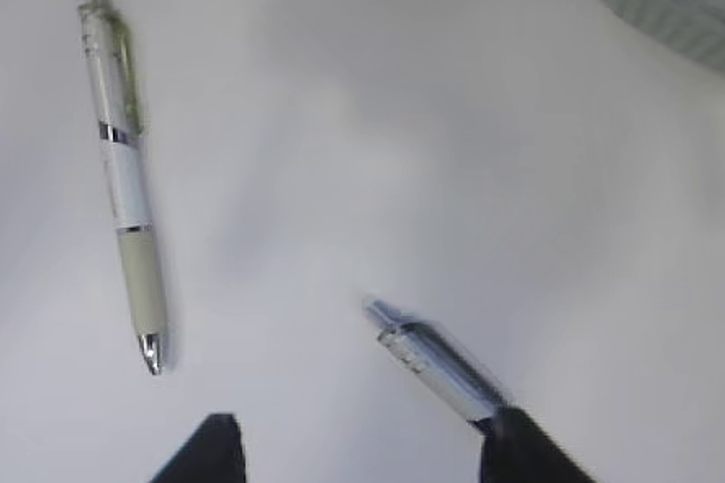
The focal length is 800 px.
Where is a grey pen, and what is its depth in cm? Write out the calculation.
Position in the image: (436, 367)
Opposite edges: (417, 375), (450, 339)
Size in the image = sqrt((450 - 417)^2 + (375 - 339)^2) = 49 px
Physical size: about 1.8 cm
Distance from the camera = focal length * physical size / size in the image = 800 * 1.8 / 49 = 29.4 cm
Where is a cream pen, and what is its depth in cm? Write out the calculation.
Position in the image: (120, 174)
Opposite edges: (106, 178), (145, 172)
Size in the image = sqrt((145 - 106)^2 + (178 - 172)^2) = 39 px
Physical size: about 1.4 cm
Distance from the camera = focal length * physical size / size in the image = 800 * 1.4 / 39 = 28.7 cm
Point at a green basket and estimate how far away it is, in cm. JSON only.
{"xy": [722, 27], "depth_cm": 18.9}
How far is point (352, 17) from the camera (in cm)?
28.9
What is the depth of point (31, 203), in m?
0.31
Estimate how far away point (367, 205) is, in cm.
29.1
